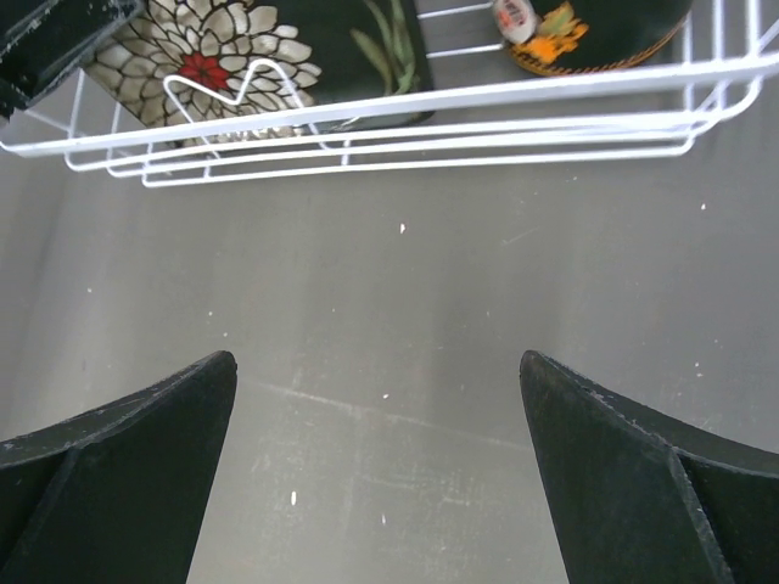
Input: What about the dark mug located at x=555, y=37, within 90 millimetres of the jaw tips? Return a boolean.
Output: false
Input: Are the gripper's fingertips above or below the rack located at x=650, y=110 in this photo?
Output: In the photo, the gripper's fingertips are below the rack located at x=650, y=110.
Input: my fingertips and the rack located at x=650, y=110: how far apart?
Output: The rack located at x=650, y=110 is 230 millimetres away.
